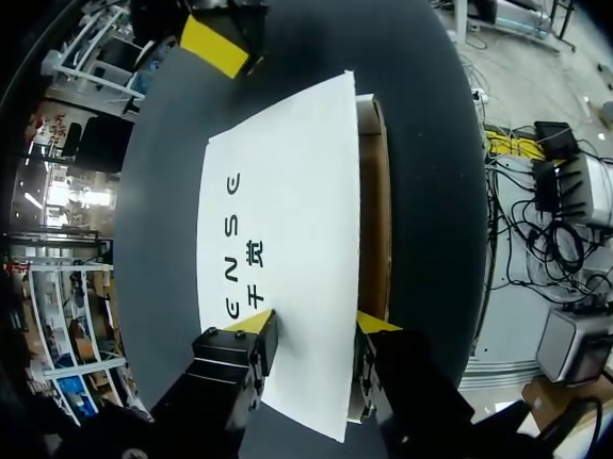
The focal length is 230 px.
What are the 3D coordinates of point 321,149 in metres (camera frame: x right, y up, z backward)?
(0.007, 0.039, -0.104)

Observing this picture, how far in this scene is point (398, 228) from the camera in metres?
0.142

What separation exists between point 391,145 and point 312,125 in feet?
0.232

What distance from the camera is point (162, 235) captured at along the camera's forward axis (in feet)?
0.930

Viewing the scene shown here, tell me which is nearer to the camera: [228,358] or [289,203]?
[228,358]

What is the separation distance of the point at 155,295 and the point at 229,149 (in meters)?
0.286

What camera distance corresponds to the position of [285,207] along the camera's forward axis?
0.117 meters

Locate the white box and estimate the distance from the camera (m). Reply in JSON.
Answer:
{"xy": [280, 215], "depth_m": 0.118}

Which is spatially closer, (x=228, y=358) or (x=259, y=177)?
(x=228, y=358)

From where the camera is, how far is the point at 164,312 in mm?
278

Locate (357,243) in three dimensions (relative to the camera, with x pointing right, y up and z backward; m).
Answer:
(0.021, -0.006, -0.091)

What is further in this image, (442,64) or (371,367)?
(442,64)

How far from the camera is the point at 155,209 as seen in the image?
30.3 cm

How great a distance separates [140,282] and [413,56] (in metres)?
0.512

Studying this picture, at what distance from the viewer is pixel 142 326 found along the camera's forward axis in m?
0.330

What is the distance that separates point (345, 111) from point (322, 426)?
0.174m

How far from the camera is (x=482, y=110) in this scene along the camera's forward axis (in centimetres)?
64.6

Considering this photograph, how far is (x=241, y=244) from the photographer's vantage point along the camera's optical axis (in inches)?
5.45
